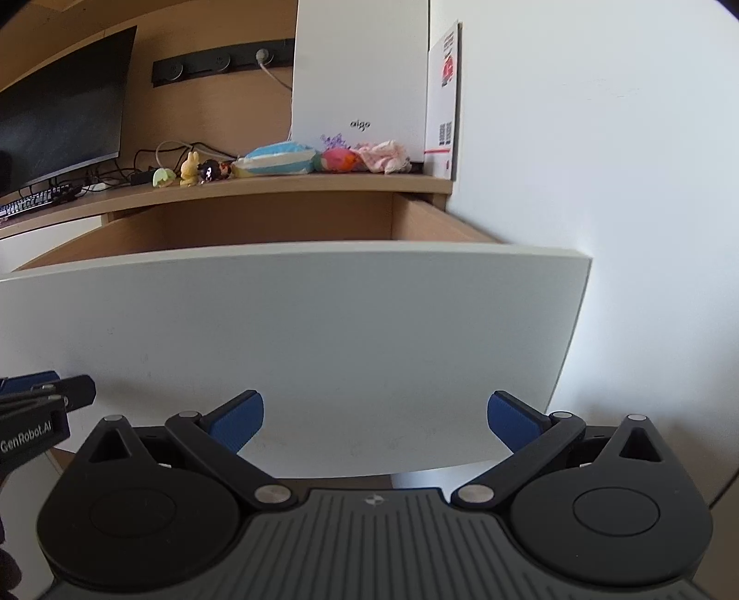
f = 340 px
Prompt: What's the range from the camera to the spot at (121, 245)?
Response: 0.346 meters

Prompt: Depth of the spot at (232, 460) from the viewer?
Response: 0.065 meters

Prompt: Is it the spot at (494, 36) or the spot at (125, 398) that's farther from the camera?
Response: The spot at (494, 36)

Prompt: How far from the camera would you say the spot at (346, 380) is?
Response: 0.183 meters

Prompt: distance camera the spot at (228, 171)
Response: 0.411 meters

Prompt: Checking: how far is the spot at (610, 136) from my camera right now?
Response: 0.138 meters

